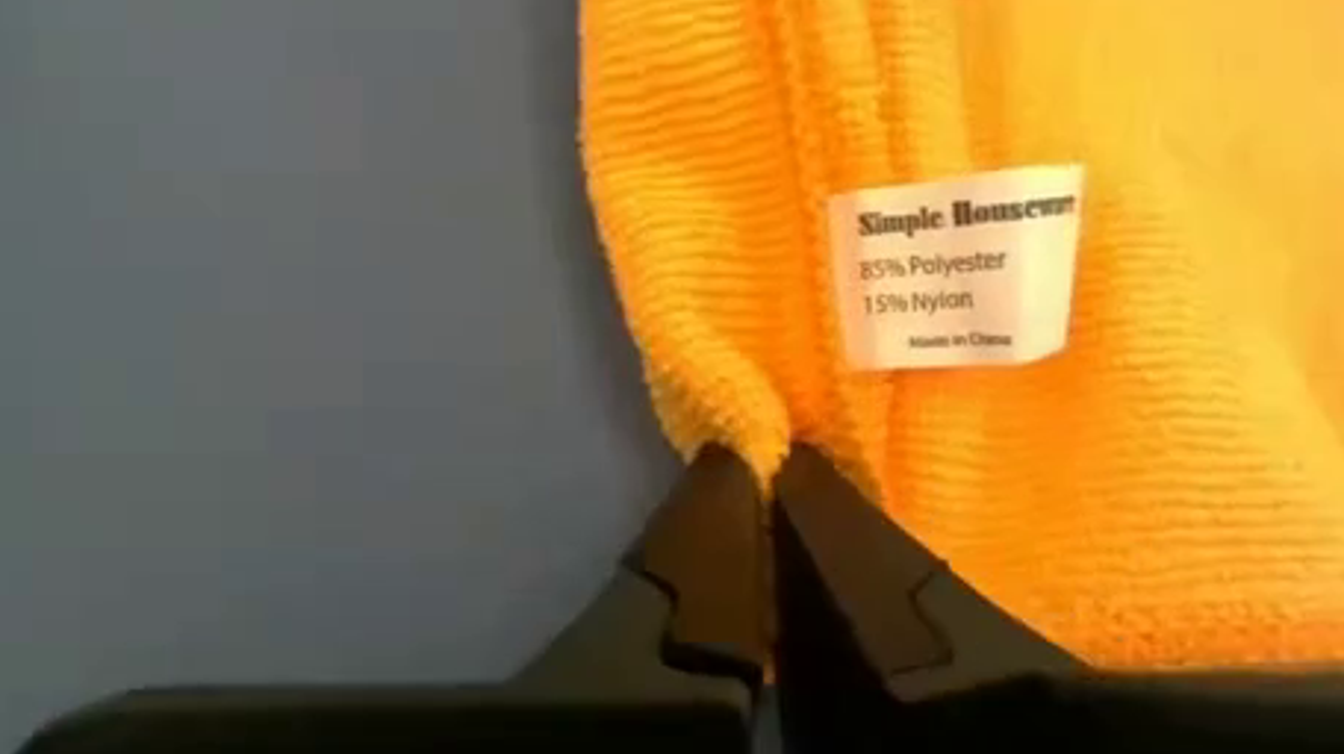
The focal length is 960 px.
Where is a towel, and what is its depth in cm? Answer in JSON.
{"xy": [1118, 60], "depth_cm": 11.8}
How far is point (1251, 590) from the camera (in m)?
0.10
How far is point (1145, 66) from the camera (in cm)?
11.8
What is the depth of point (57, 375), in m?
0.10
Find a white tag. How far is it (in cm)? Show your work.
Pixel: (965, 275)
Opposite edges: (835, 278), (1073, 262)
Size in pixels = √((1073 − 835)² + (278 − 262)²) = 239 px
True size ≈ 2.6 cm
Depth = focal length × true size ÷ size in pixels = 960 × 2.6 ÷ 239 = 10.4 cm
